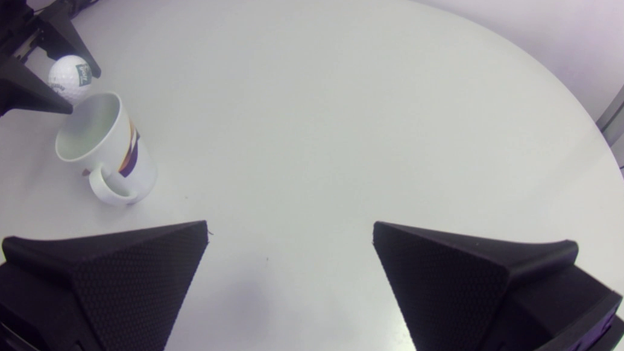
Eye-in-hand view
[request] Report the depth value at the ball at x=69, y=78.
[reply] 139 millimetres.
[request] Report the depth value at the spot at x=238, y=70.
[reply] 360 millimetres.
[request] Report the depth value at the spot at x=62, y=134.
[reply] 180 millimetres.
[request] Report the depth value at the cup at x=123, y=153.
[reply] 200 millimetres.
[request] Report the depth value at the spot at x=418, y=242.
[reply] 82 millimetres.
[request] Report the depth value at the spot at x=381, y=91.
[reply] 341 millimetres.
